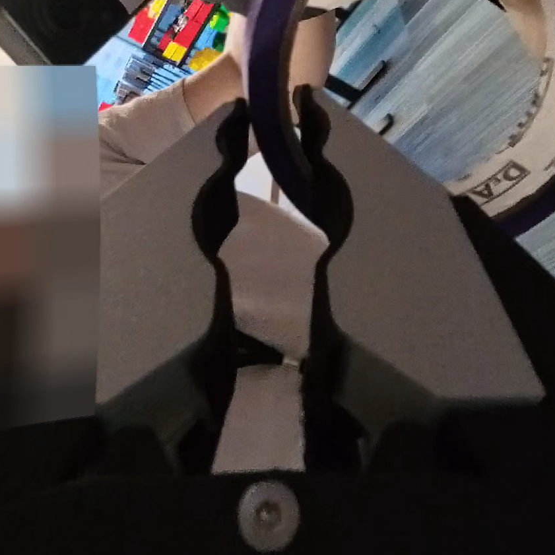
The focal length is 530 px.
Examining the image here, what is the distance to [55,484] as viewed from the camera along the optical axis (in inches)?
2.49

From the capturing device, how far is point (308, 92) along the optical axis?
0.123m

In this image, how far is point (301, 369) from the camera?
1.306ft

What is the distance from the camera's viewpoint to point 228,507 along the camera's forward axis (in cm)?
5.8

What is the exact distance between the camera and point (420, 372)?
7.2cm

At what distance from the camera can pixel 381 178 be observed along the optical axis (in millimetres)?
99
